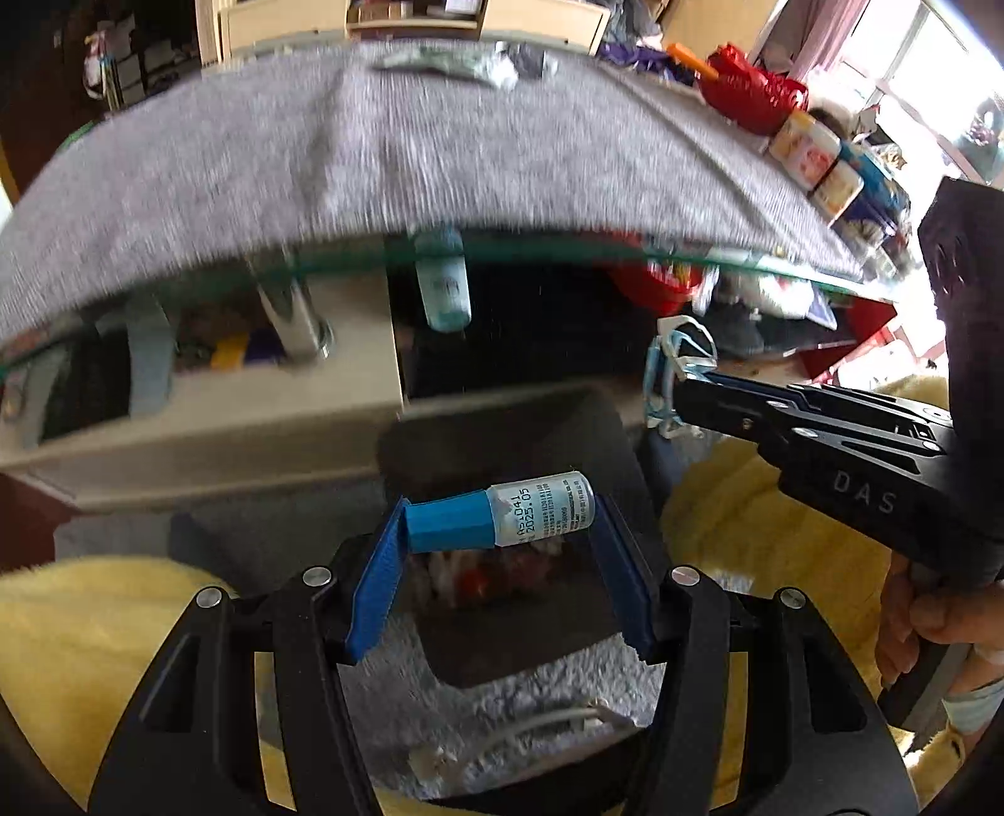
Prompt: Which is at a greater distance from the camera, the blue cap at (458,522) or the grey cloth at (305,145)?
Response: The grey cloth

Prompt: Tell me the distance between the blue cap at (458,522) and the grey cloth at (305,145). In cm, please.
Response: About 20.9 centimetres

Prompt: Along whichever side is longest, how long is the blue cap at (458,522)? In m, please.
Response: About 0.024 metres

